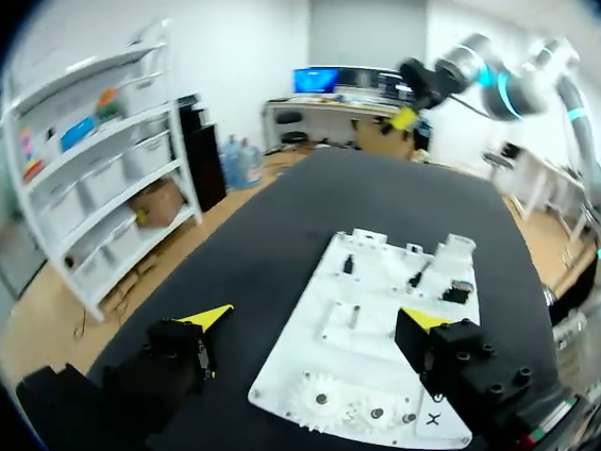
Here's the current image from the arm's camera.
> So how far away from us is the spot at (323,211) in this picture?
463 mm
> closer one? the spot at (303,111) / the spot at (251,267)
The spot at (251,267)
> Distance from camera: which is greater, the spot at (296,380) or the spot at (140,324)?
The spot at (140,324)
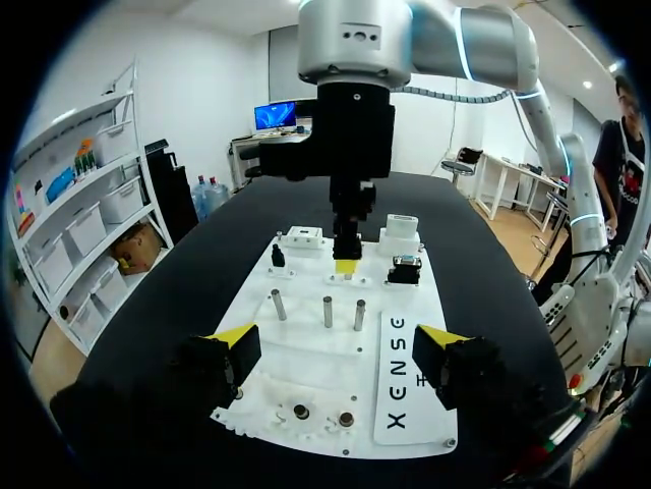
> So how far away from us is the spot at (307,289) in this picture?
260 mm
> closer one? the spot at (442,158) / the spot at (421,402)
The spot at (421,402)
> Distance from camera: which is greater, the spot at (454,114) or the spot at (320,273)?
The spot at (454,114)
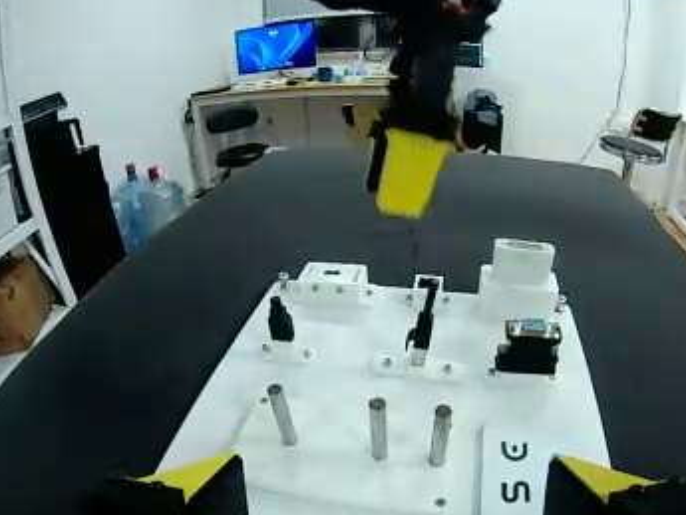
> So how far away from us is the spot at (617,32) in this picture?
2049 mm
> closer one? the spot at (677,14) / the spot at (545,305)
The spot at (545,305)
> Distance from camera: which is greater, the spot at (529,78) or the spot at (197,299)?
The spot at (529,78)
